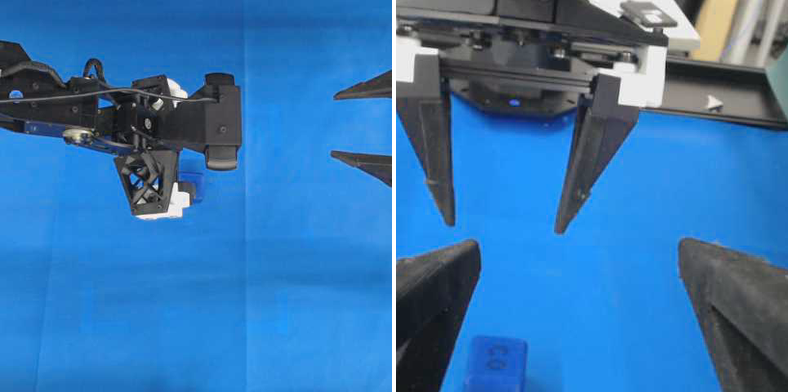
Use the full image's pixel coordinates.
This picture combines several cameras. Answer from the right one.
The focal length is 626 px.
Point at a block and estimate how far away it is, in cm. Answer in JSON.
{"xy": [495, 375], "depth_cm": 39.5}
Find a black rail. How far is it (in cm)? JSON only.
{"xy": [737, 79], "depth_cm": 94.4}
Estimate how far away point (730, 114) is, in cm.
82.4
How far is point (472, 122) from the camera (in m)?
0.721
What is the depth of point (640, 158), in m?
0.717
